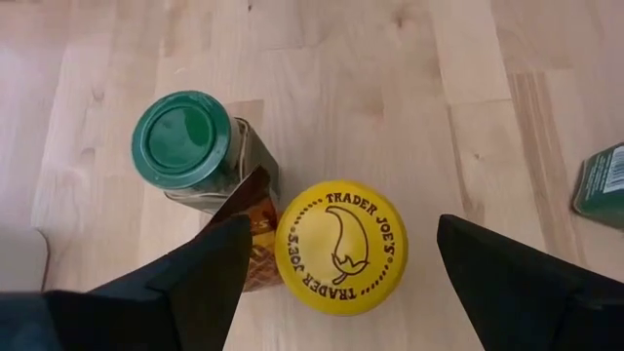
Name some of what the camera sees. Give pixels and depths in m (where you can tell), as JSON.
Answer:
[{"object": "lidded jar", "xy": [340, 247], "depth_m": 0.111}, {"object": "packet", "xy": [252, 223]}]

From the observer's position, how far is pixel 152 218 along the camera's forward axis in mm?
236

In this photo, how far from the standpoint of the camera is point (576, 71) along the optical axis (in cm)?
23.1

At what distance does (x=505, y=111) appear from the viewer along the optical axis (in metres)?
0.229

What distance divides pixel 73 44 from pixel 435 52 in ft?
1.059

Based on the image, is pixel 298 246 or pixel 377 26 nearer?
pixel 298 246

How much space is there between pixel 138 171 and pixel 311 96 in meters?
0.152

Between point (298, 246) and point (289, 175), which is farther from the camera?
point (289, 175)

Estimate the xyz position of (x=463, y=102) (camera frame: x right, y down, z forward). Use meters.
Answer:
(0.111, -0.057, 0.234)

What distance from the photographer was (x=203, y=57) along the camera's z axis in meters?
0.270

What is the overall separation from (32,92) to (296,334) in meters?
0.310

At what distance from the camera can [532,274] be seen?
0.065 m

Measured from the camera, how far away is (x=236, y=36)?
0.272 metres

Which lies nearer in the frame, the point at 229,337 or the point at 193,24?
the point at 229,337

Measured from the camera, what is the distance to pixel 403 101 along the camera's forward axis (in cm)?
24.0

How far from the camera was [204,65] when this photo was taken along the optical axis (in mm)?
268

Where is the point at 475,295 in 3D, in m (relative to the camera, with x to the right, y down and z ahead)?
(0.044, 0.032, 0.085)

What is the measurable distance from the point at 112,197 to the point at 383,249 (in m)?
0.227
